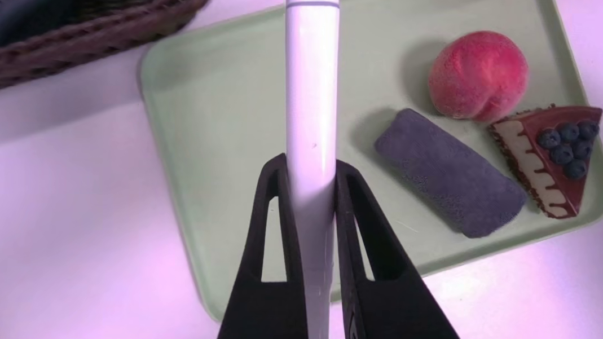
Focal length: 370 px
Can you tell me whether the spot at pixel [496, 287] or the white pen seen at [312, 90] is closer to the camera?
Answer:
Should be the white pen seen at [312, 90].
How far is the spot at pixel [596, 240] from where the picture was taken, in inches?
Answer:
I'd estimate 13.5in.
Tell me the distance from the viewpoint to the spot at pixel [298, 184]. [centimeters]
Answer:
Roughly 11.5cm from the viewpoint.
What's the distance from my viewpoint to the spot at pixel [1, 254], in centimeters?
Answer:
The camera is 31.1cm from the spot at pixel [1, 254].
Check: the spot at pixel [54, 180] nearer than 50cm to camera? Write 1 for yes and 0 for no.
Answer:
1
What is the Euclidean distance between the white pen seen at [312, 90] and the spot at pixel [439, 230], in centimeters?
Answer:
~26.8cm
